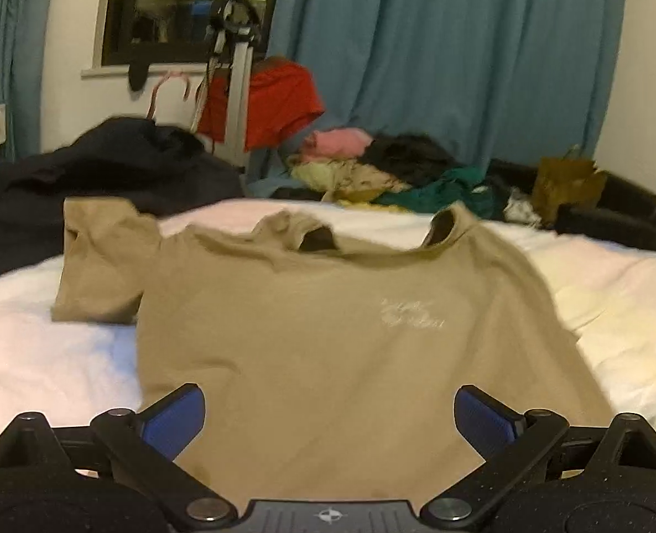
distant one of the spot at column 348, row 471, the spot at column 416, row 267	spot at column 416, row 267
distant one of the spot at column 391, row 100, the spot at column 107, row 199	spot at column 391, row 100
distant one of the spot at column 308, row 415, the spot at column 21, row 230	spot at column 21, row 230
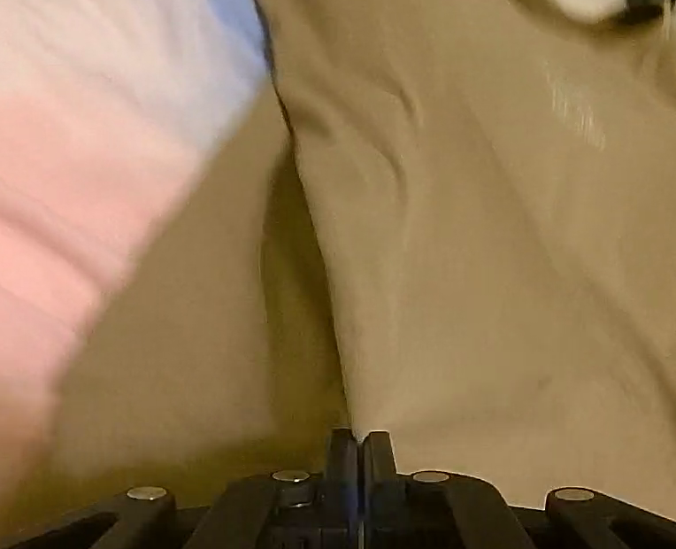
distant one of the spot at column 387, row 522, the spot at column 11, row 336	spot at column 11, row 336
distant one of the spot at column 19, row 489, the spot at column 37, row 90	spot at column 37, row 90
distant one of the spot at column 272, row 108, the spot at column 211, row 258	spot at column 272, row 108
